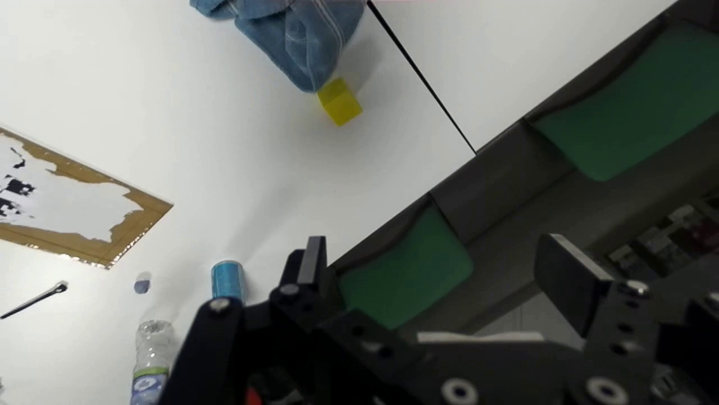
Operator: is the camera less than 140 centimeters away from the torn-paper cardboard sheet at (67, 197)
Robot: yep
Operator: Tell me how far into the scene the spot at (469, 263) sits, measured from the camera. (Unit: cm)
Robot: Roughly 117.4 centimeters.
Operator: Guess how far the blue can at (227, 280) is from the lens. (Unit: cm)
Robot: Maybe 80.9 centimeters.
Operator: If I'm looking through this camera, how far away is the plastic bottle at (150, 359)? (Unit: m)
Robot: Depth: 0.845 meters.
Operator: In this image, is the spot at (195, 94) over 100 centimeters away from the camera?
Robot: nope
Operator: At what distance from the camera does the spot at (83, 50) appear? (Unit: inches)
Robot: Estimated at 19.4 inches.
